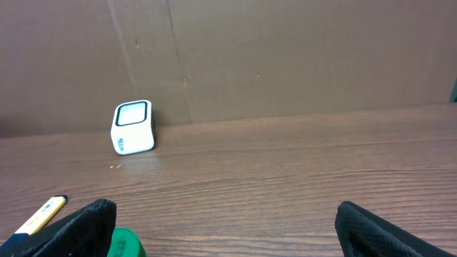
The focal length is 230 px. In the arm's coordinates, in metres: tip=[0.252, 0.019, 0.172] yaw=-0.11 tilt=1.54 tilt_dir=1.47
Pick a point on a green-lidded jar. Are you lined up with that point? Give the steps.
Green-lidded jar: pixel (126, 247)
Spot straight below the gripper: below the picture
Error right in the picture ≈ -0.103 m
Error up in the picture ≈ 0.066 m
Picture right, in the arm's axes = (cos(yaw), sin(yaw)) = (cos(-0.11), sin(-0.11)) = (0.994, -0.110)
Picture up, in the arm's axes = (-sin(yaw), cos(yaw)) = (0.110, 0.994)
Move = error right * picture right + error up * picture up = -0.103 * (0.994, -0.110) + 0.066 * (0.110, 0.994) = (-0.095, 0.077) m
Goal = tip + move = (0.252, 0.019) + (-0.095, 0.077) = (0.157, 0.096) m
Length of the move = sqrt((-0.095)^2 + 0.077^2) = 0.122 m
Lined up (within 0.02 m)? 0.122 >= 0.02, so no
